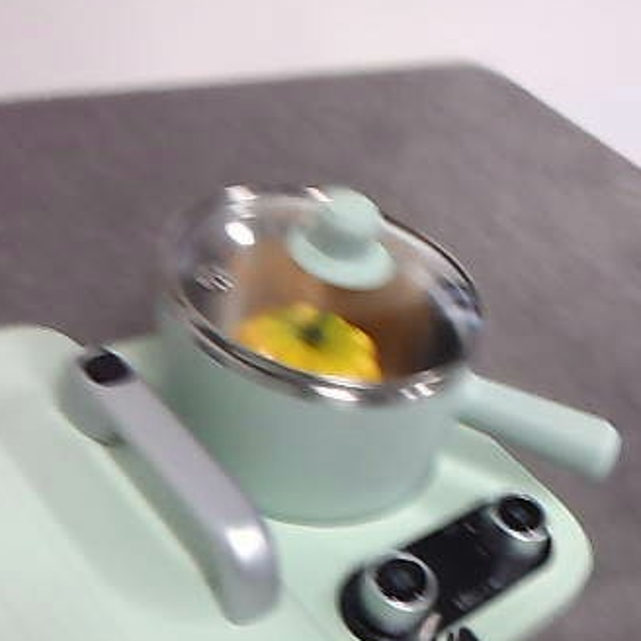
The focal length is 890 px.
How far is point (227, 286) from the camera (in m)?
0.43
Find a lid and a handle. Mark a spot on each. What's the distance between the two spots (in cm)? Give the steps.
Lid: at (260, 274), depth ≈ 44.4 cm
Handle: at (112, 407), depth ≈ 36.5 cm
Difference across the image ≈ 8.3 cm
Depth difference = 44.4 − 36.5 = 7.9 cm
Distance = √(difference across the image² + depth difference²) = √(8.3² + 7.9²) = 11.5 cm
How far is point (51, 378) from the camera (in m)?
0.42
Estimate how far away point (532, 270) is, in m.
0.80
